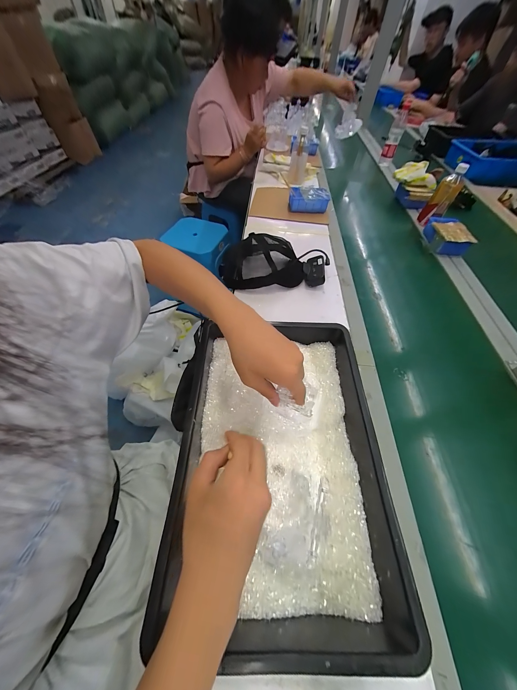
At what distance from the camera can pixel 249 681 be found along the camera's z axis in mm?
258

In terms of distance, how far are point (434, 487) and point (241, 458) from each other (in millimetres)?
777

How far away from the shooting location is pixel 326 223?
832 millimetres

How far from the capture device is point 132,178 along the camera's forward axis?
1.404m

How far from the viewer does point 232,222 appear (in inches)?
55.13

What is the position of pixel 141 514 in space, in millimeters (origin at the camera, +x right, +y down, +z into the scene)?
(-193, 279, 373)

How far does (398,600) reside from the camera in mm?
264

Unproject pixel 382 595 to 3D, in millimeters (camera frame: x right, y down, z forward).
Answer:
(149, 301, 271)

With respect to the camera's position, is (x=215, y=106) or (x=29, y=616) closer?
(x=29, y=616)

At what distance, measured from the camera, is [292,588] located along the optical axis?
11.08 inches

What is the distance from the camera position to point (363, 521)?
0.312 meters

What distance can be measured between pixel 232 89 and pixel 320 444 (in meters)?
1.535

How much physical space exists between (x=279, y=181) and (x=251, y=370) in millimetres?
1050

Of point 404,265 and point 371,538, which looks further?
point 404,265

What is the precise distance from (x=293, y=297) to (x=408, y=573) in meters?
0.532

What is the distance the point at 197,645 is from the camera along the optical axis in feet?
0.614

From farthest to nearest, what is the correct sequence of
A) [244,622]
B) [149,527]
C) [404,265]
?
[404,265] → [149,527] → [244,622]

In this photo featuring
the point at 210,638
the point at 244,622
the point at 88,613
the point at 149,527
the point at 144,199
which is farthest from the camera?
the point at 144,199

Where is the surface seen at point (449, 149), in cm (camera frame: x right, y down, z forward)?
(98.1, -100.4, 115.9)

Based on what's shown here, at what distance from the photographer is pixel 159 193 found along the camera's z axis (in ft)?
4.853

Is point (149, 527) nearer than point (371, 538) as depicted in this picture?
No

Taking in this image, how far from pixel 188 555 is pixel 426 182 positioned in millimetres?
1293

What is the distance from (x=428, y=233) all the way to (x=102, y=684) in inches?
48.69
